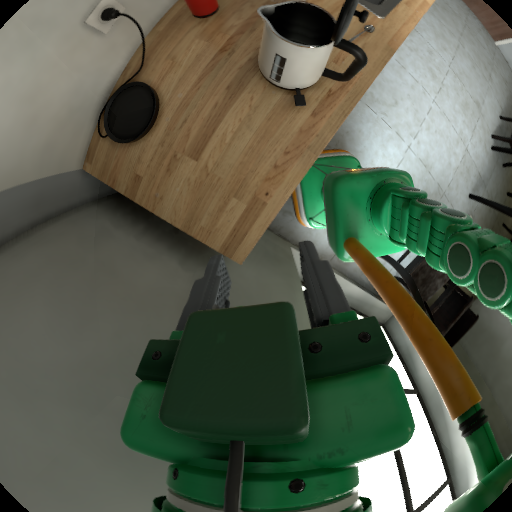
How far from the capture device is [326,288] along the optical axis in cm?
9.9

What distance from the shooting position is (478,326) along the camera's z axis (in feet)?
5.203

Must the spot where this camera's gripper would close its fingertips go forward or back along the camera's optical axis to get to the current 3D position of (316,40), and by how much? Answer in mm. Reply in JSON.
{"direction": "forward", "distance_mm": 105}

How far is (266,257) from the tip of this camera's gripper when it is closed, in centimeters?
90.4

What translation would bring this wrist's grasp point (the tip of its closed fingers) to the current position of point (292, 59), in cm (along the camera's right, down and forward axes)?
(5.9, -35.2, 8.4)

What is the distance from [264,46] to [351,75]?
7.27 inches

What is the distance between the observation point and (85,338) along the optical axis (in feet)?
0.919

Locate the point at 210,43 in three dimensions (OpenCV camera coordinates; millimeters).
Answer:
(-116, -543, 315)

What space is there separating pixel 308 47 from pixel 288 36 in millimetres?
211

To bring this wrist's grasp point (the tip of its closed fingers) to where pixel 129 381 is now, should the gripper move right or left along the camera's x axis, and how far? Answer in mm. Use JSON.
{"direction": "left", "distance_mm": 235}

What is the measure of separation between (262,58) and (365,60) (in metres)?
0.209

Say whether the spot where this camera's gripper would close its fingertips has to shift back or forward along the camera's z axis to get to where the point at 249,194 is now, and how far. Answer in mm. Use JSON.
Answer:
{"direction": "forward", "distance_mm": 345}

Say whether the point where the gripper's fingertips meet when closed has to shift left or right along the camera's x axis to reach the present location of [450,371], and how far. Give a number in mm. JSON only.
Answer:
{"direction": "right", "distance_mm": 263}

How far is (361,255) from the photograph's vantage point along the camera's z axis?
0.492 meters

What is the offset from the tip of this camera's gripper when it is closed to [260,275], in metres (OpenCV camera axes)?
(0.014, 0.077, 0.713)

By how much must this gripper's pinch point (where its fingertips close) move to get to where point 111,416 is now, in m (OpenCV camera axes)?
(-0.240, 0.256, 0.045)

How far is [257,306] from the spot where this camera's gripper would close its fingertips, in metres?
0.103

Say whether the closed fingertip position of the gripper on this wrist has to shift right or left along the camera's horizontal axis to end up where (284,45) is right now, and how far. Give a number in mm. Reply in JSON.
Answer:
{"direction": "right", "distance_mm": 41}

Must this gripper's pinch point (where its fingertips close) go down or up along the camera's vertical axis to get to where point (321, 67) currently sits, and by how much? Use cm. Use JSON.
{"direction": "up", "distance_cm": 38.4}

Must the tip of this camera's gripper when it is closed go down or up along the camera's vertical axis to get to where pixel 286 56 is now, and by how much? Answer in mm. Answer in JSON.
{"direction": "up", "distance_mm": 354}
